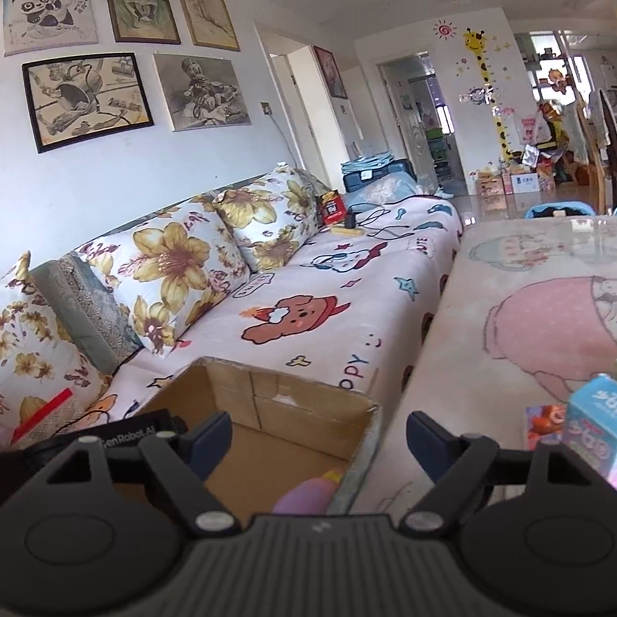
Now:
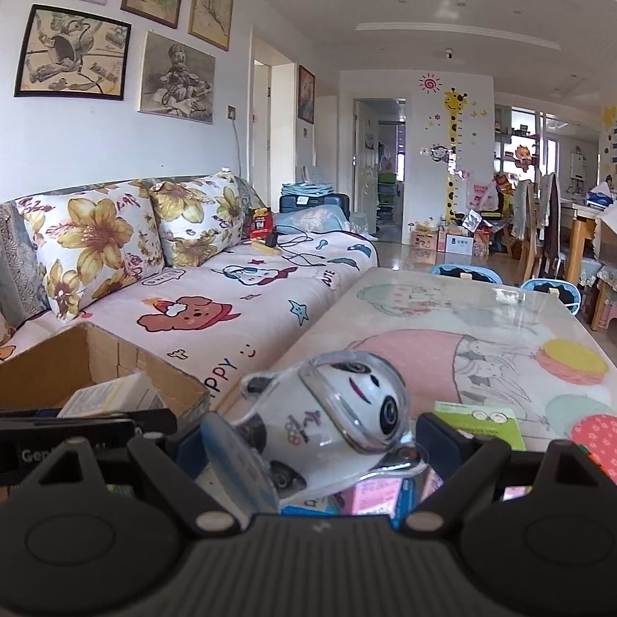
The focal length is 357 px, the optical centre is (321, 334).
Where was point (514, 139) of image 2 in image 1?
[543, 64]
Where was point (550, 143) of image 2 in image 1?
[577, 59]
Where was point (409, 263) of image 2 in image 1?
[483, 213]
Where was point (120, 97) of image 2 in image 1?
[151, 123]
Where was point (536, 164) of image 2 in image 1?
[572, 84]
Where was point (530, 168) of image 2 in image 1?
[568, 89]
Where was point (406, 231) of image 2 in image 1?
[470, 182]
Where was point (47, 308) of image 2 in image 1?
[140, 347]
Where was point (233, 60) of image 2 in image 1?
[249, 58]
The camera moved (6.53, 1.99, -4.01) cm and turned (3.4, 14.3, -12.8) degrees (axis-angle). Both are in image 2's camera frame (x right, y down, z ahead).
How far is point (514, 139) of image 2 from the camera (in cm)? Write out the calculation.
Match in image 1: (543, 64)
Lens distortion: too large to triangulate
Estimated depth ≈ 352.9 cm
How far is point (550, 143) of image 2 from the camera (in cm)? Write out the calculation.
Match in image 1: (577, 59)
Lens distortion: too large to triangulate
Estimated depth ≈ 345.2 cm
